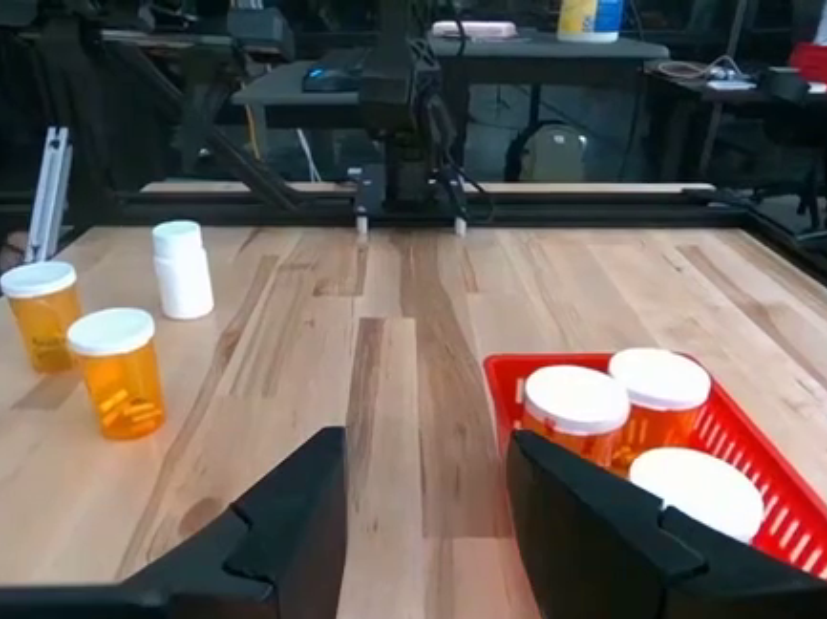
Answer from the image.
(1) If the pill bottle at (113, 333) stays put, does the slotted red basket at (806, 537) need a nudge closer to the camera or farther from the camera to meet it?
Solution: farther
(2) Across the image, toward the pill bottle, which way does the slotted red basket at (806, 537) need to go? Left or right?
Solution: left
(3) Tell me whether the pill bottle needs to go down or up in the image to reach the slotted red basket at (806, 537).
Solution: down
